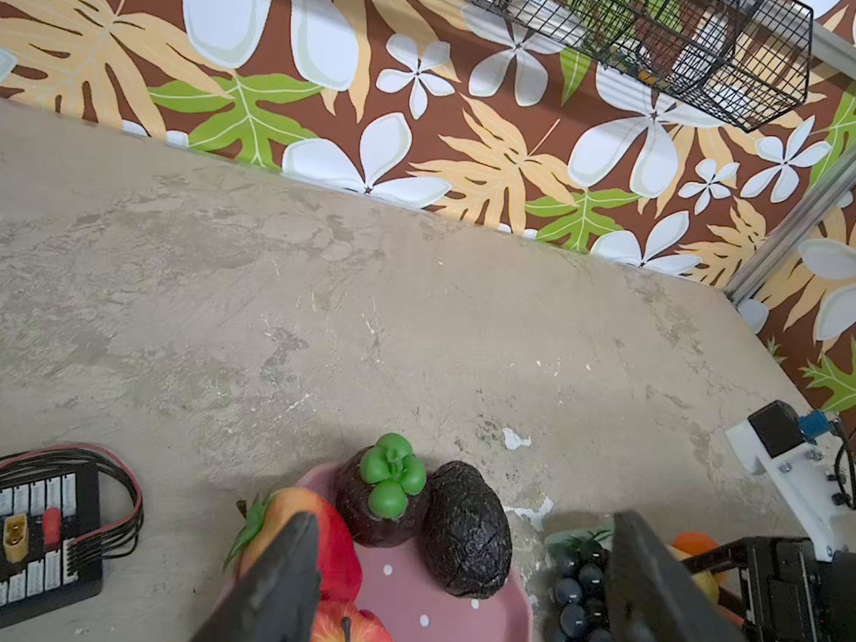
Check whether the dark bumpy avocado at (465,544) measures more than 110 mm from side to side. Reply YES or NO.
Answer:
NO.
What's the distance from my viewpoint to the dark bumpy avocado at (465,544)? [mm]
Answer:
Approx. 311 mm.
